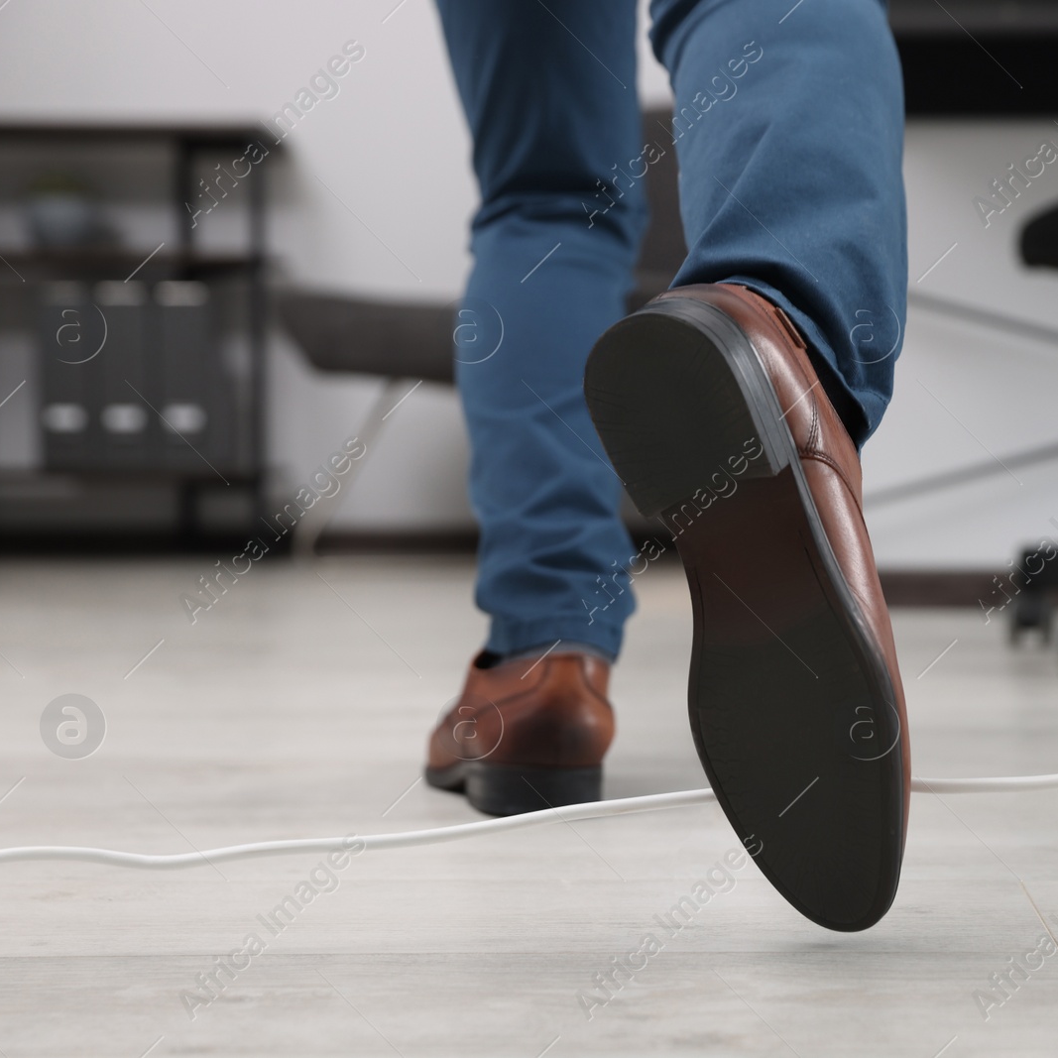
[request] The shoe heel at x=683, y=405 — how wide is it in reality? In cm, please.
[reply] 7.0
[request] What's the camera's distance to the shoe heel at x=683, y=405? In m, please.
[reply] 0.724
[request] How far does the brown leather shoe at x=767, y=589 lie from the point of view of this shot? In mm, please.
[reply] 724
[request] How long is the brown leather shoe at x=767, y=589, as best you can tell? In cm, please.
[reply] 26.3
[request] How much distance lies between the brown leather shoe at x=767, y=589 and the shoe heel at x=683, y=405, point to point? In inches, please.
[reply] 3.2
